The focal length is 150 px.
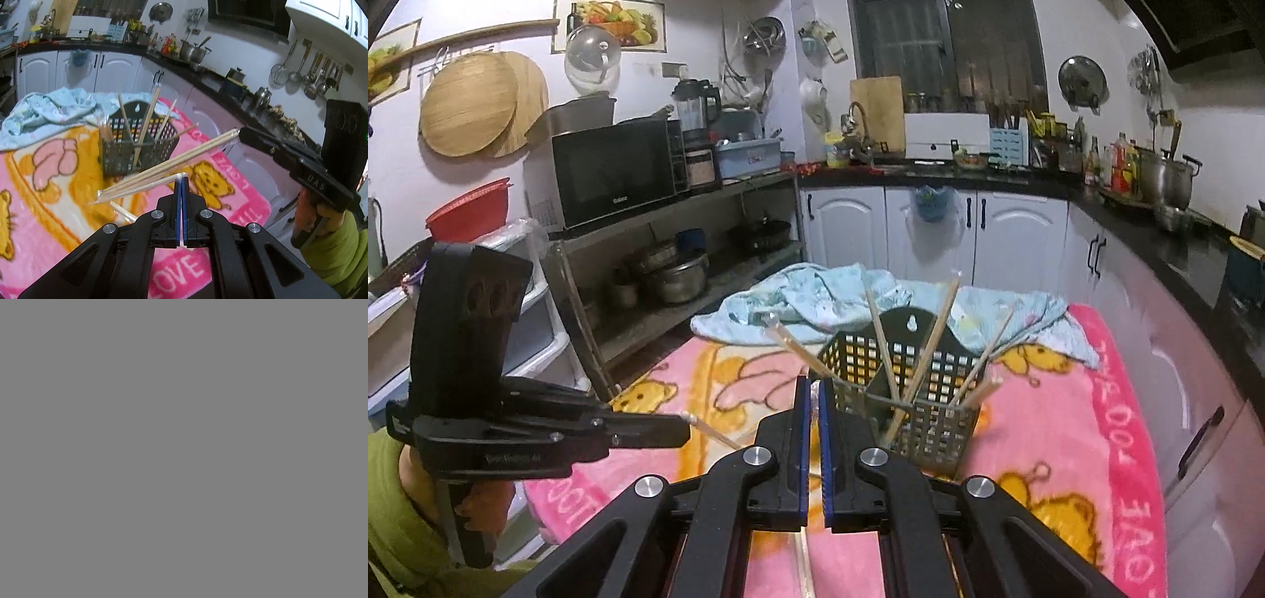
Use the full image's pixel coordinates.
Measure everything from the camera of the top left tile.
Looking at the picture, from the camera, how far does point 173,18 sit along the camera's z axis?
1477 mm

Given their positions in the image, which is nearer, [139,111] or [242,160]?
[139,111]

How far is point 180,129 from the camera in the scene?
0.623m

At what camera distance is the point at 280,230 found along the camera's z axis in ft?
1.603

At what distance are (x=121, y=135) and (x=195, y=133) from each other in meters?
0.353

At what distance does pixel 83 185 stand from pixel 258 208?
0.506 meters

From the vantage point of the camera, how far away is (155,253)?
0.235 meters

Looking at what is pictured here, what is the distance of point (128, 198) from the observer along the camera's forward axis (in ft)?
1.007

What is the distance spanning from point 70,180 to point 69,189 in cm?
2.4

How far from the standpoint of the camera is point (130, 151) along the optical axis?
0.306 metres

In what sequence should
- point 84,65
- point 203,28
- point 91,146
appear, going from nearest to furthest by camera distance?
point 91,146 < point 84,65 < point 203,28

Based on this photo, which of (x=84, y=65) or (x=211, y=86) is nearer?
(x=211, y=86)

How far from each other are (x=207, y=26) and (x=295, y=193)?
5.737ft

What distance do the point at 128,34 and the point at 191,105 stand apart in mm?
1409

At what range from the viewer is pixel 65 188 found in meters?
0.247

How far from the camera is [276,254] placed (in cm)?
4.8

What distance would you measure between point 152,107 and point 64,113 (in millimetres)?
319

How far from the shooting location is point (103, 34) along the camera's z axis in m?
1.195

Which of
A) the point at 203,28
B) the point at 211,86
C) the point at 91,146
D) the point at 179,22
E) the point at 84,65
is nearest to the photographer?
the point at 91,146

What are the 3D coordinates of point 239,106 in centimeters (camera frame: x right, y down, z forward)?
(24.2, -18.7, 61.6)

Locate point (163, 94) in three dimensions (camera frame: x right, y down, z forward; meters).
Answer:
(-0.147, -0.398, 1.052)

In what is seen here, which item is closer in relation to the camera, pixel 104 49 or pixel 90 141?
pixel 90 141

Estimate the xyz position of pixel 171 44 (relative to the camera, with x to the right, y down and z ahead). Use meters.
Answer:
(-0.126, -1.194, 1.440)
